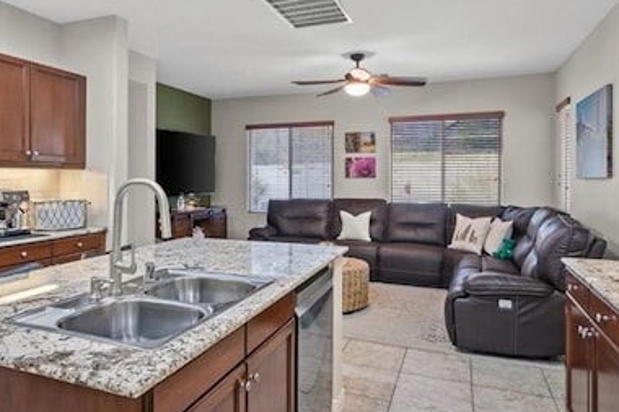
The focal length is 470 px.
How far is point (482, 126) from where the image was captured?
654 centimetres

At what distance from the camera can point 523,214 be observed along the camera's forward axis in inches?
221

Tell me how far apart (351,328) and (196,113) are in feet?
14.5

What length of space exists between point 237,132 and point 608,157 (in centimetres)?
515

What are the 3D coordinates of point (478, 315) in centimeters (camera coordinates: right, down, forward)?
(120, 77, 360)

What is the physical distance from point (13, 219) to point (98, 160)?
82cm

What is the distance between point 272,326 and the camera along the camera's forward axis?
1768 millimetres

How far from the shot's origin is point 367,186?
7104mm

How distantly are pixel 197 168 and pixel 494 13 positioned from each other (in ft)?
13.9

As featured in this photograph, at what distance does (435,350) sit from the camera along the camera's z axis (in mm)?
3719

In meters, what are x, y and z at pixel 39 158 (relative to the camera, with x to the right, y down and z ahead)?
(-2.07, -0.36, 3.39)

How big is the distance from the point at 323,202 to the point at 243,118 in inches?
77.7

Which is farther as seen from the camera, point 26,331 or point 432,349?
point 432,349

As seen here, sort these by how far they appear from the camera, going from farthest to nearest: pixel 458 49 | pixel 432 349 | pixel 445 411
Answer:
pixel 458 49
pixel 432 349
pixel 445 411

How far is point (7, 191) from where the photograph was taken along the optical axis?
330cm

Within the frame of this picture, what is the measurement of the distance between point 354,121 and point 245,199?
2.17m

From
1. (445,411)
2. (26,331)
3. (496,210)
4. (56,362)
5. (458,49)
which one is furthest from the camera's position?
(496,210)

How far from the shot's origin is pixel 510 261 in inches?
203

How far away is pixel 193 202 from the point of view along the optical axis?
708 cm

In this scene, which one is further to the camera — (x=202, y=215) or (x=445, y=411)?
(x=202, y=215)

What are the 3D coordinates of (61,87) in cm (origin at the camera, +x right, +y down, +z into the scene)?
(-200, -96, 353)

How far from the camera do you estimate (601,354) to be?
194 cm

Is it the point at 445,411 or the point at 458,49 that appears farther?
the point at 458,49
